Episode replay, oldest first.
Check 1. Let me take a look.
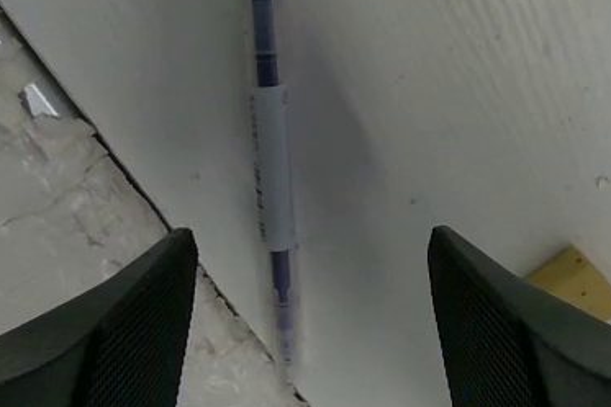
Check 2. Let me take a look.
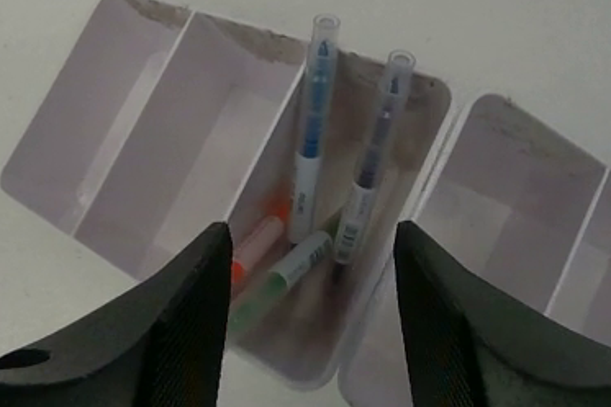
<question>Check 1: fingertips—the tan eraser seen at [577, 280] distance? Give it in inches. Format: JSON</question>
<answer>{"estimate_in": 3}</answer>
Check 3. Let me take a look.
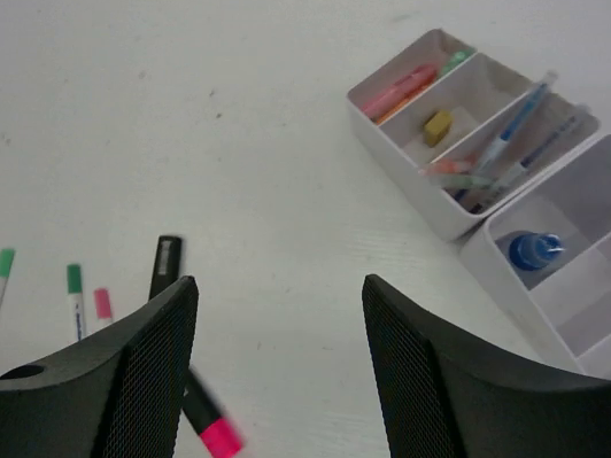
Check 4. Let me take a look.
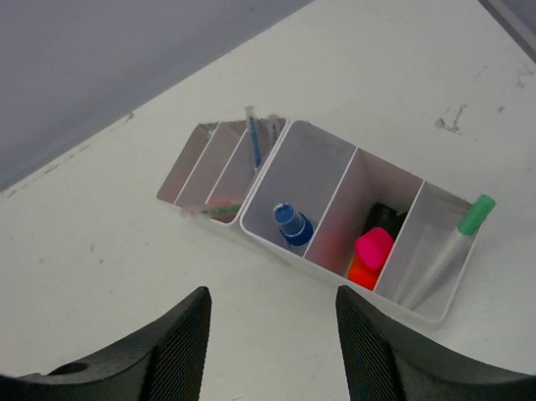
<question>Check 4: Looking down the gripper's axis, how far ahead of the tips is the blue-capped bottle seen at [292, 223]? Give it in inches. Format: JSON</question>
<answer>{"estimate_in": 4}</answer>
